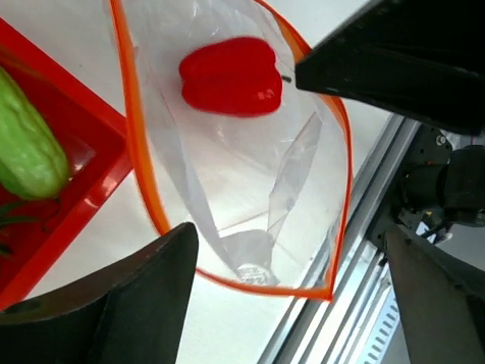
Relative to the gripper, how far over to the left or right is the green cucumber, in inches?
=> left: 7.7 inches
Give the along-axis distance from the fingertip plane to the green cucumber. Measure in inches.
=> 4.5 inches
